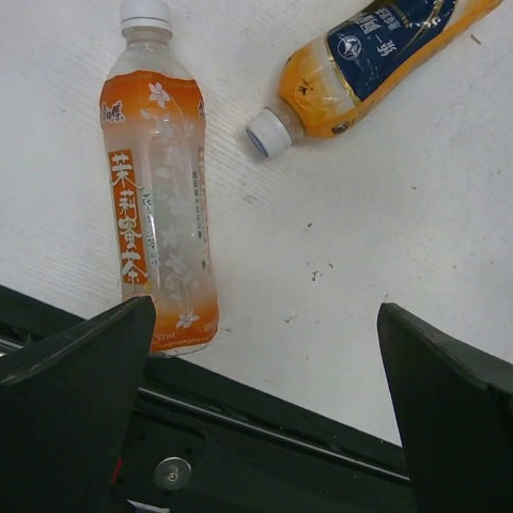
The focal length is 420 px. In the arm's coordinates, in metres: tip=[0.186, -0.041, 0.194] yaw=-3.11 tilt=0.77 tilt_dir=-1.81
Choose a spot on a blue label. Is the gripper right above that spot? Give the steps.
Blue label: pixel (373, 42)
Where the gripper would land: (215, 249)
Error right in the picture ≈ 0.098 m
Error up in the picture ≈ 0.140 m
Picture right, in the arm's axes = (cos(yaw), sin(yaw)) = (cos(-3.11), sin(-3.11)) = (-1.000, -0.032)
Picture up, in the arm's axes = (-sin(yaw), cos(yaw)) = (0.032, -1.000)
Move = error right * picture right + error up * picture up = 0.098 * (-1.000, -0.032) + 0.140 * (0.032, -1.000) = (-0.094, -0.143) m
Target = tip + move = (0.186, -0.041) + (-0.094, -0.143) = (0.092, -0.184) m
Distance to move = sqrt((-0.094)^2 + (-0.143)^2) = 0.171 m
Lined up (within 0.02 m)? 0.171 >= 0.02, so no
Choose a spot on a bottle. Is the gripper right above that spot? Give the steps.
Bottle: pixel (150, 100)
Where the gripper would land: (215, 249)
Error right in the picture ≈ -0.041 m
Error up in the picture ≈ 0.093 m
Picture right, in the arm's axes = (cos(yaw), sin(yaw)) = (cos(-3.11), sin(-3.11)) = (-1.000, -0.032)
Picture up, in the arm's axes = (-sin(yaw), cos(yaw)) = (0.032, -1.000)
Move = error right * picture right + error up * picture up = -0.041 * (-1.000, -0.032) + 0.093 * (0.032, -1.000) = (0.044, -0.092) m
Target = tip + move = (0.186, -0.041) + (0.044, -0.092) = (0.230, -0.133) m
Distance to move = sqrt(0.044^2 + (-0.092)^2) = 0.102 m
Lined up (within 0.02 m)? 0.102 >= 0.02, so no
